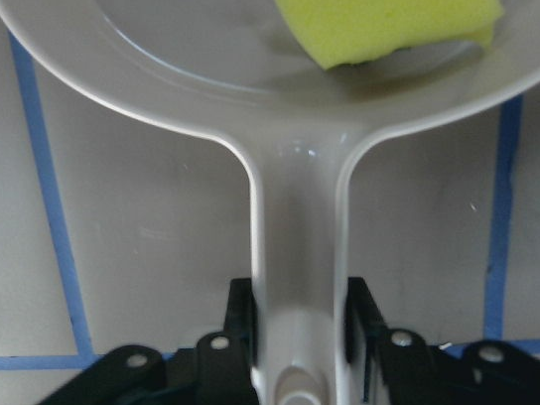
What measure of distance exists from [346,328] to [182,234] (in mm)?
130

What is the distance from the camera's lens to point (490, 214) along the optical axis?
0.240 meters

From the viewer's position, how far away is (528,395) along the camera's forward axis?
0.094m

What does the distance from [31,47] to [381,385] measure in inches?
5.43

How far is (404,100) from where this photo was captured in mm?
162

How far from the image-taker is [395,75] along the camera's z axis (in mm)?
181

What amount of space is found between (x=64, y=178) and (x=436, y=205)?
0.646ft

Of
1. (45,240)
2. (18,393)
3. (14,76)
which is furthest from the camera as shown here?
(18,393)

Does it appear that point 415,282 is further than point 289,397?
Yes

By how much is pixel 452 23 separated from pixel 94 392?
0.504ft

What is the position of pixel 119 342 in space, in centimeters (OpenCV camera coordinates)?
(-8.9, 8.3, 27.4)

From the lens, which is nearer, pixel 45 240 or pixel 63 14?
pixel 63 14

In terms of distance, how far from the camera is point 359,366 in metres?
0.127

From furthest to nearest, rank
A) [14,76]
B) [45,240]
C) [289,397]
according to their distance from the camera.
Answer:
1. [45,240]
2. [14,76]
3. [289,397]

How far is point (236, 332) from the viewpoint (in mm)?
124

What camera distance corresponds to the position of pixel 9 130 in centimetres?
24.2

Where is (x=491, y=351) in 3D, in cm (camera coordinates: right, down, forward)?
(5.1, 3.4, 10.6)

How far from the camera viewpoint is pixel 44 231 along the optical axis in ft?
0.843

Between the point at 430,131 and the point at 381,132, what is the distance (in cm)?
10.1

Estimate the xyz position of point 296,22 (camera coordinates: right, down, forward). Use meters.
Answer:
(0.009, -0.065, 0.167)

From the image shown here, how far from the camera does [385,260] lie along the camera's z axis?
25.0 centimetres

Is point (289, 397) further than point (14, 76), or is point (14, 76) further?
point (14, 76)

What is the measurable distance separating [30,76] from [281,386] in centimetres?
19.4
